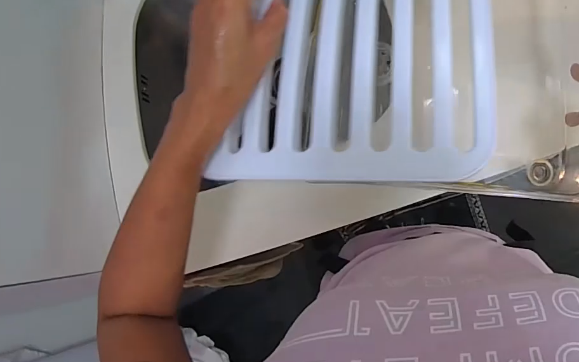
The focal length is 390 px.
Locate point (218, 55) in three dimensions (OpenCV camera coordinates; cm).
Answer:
(-5.0, -7.9, 24.6)

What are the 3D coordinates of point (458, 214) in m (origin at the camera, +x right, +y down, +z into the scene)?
(0.548, 0.116, 1.191)

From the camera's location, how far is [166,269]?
0.298m

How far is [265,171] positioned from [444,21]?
16.7 cm

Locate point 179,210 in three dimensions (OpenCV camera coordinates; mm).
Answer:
(-85, 22, 290)

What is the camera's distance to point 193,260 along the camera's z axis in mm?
510

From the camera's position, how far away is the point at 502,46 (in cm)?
40.4

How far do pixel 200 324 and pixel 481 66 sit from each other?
1447 millimetres

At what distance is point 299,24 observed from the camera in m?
0.285

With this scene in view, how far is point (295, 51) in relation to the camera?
28.4 centimetres

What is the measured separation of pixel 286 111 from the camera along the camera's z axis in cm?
28.3

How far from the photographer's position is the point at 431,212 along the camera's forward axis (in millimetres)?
1211

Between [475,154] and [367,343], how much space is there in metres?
0.135

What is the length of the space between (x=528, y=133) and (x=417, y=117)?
24.5cm

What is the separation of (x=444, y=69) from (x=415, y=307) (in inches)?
6.19

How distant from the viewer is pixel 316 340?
0.218 meters

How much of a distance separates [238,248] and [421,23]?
35.1 centimetres

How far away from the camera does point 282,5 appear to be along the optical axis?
0.288 meters
